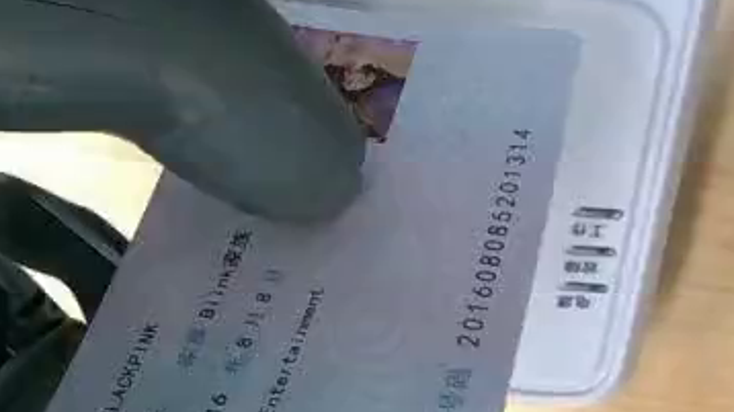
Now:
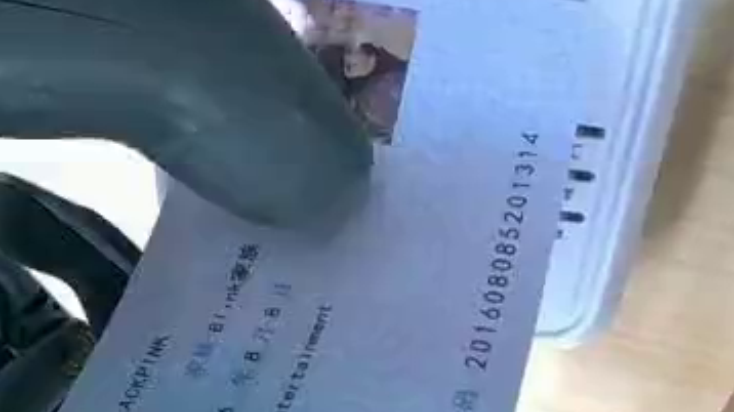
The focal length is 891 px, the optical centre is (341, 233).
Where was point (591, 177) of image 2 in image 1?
[612, 252]
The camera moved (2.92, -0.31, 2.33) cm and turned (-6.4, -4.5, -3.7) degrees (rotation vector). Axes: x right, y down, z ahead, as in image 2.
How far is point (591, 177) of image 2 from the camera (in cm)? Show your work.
Match in image 1: (612, 252)
Lens distortion: small
With the camera's turn undone = (612, 252) rotated by (6.4, 4.5, 3.7) degrees = (693, 172)
Shift in x = 693 − 591 = 102 px
Pixels from centre = 693 − 341 = 352 px
Depth = (focal length × move right − pixels from centre × move ahead) / shift = (891 × 2.92 − 352 × 2.33) / 102 = (2601.72 − 820.16) / 102 = 1781.56 / 102 = 17.5 cm
